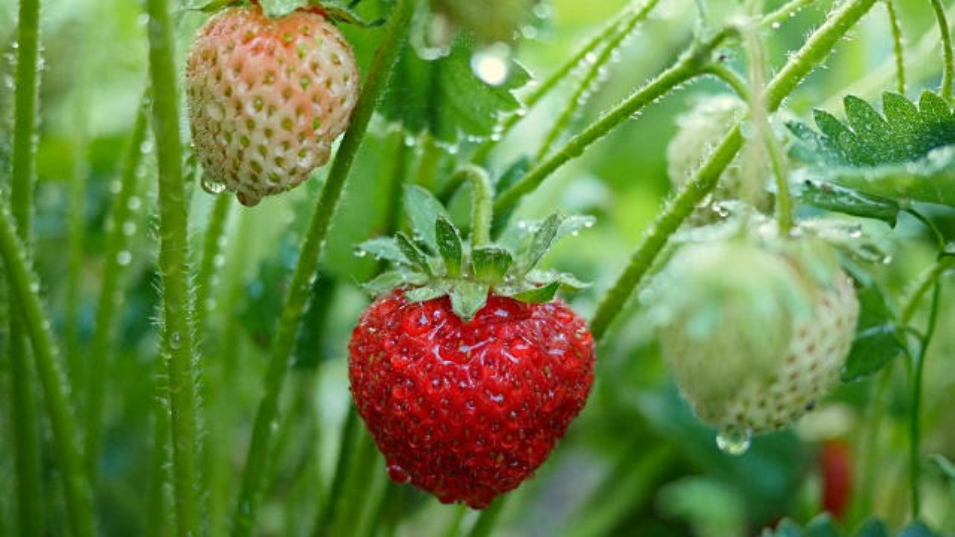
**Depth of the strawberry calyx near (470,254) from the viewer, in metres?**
Around 0.230m.

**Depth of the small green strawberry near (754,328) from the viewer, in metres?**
Around 0.190m.

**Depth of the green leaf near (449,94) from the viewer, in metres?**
Around 0.254m.

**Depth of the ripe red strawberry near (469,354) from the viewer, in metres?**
Around 0.224m.

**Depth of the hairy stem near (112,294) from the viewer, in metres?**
Around 0.279m.

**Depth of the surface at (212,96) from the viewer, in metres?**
Around 0.215m.

